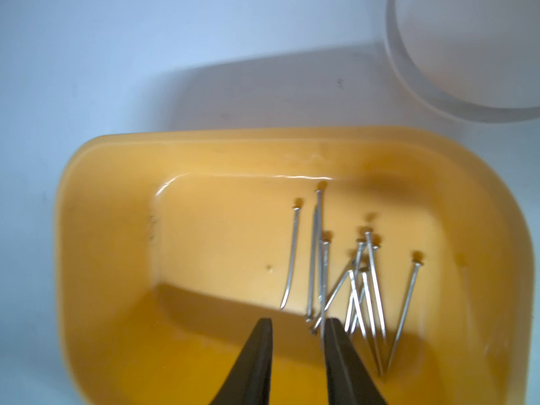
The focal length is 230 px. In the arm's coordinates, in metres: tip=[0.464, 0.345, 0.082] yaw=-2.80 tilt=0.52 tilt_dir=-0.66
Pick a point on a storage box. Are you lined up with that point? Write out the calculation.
Storage box: at (112, 245)
Where the gripper would land: (325, 276)
Error right in the image ≈ -0.153 m
Error up in the image ≈ 0.015 m
Image right, in the arm's axes = (cos(yaw), sin(yaw)) = (cos(-2.80), sin(-2.80)) = (-0.942, -0.335)
Image up, in the arm's axes = (-sin(yaw), cos(yaw)) = (0.335, -0.942)
Move = error right × image right + error up × image up = -0.153 × (-0.942, -0.335) + 0.015 × (0.335, -0.942) = (0.149, 0.037) m
Goal = tip + move = (0.464, 0.345) + (0.149, 0.037) = (0.613, 0.382) m
Length of the move = √(0.149² + 0.037²) = 0.154 m
Lined up (within 0.02 m)? 0.154 ≥ 0.02, so no
